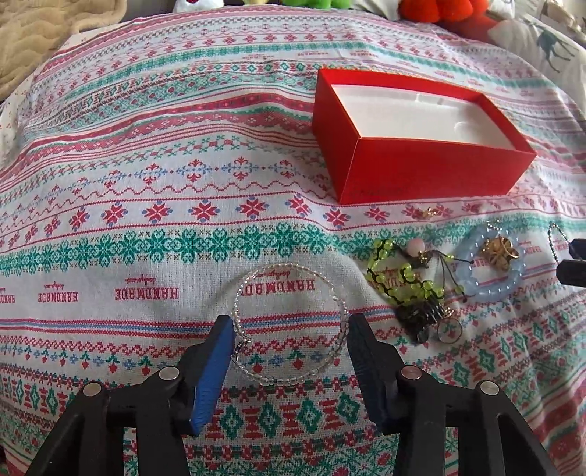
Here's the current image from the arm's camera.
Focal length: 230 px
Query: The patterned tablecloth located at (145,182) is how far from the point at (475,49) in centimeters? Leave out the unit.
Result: 61.0
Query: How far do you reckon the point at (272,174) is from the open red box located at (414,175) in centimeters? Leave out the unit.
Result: 9.8
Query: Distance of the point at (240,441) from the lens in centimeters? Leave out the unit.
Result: 9.7
